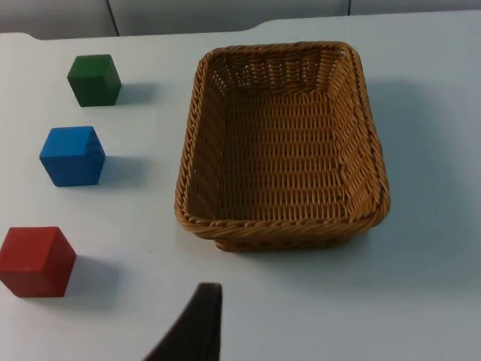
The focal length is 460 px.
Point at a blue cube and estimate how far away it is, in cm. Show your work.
Position in the image: (71, 156)
Endpoints: (39, 158), (104, 155)
Size in the image = sqrt((104 - 39)^2 + (158 - 155)^2) = 65 px
Real size ≈ 7.6 cm
Depth = focal length * real size / size in the image = 460 * 7.6 / 65 = 53.8 cm
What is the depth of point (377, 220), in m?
0.396
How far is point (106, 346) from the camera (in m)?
0.411
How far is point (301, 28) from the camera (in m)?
0.728
